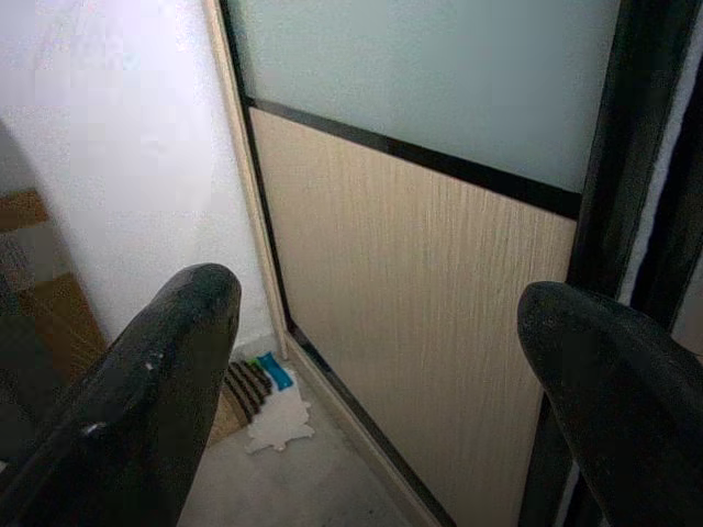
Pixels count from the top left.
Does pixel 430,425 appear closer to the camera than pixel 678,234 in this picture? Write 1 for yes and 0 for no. 0
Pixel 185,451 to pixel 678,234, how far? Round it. about 33 centimetres
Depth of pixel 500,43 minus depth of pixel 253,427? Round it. about -67 centimetres
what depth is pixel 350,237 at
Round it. about 67 centimetres
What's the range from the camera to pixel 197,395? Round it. about 8 centimetres
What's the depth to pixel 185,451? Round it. about 7 centimetres
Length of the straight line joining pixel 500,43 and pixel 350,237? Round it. about 37 centimetres
